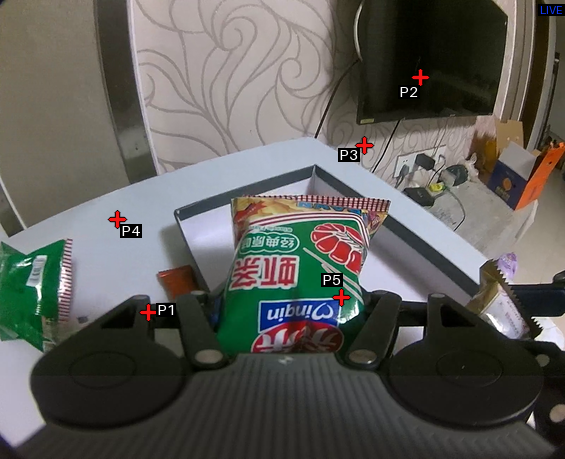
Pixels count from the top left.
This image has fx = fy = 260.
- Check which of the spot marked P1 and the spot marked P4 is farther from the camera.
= spot marked P4
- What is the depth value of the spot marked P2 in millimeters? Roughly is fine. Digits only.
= 562
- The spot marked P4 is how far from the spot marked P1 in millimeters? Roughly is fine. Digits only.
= 281
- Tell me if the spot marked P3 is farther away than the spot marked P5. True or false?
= True.
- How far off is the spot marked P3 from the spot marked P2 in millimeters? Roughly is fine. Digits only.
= 266
